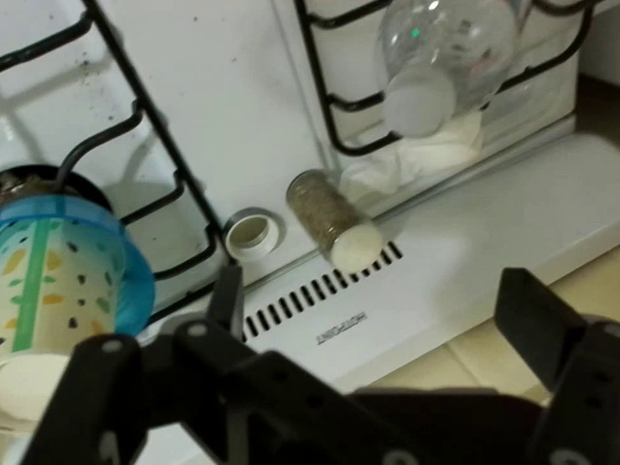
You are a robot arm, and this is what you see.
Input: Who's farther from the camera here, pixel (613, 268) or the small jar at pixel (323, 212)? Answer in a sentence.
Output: Of pixel (613, 268) and the small jar at pixel (323, 212), the one farther from the camera is pixel (613, 268).
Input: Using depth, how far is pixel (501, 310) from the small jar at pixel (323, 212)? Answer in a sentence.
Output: A string stretched from pixel (501, 310) to the small jar at pixel (323, 212) would measure 19.4cm.
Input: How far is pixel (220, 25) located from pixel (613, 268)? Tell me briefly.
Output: distance from pixel (220, 25) to pixel (613, 268) is roughly 38.4cm
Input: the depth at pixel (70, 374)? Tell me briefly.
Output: The depth of pixel (70, 374) is 9.5cm.
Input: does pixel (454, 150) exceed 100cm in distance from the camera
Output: no
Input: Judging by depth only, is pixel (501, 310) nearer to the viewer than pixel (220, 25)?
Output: yes
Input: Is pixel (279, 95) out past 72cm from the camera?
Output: no
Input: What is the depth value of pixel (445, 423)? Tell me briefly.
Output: In camera coordinates, pixel (445, 423) has a depth of 8.9cm.
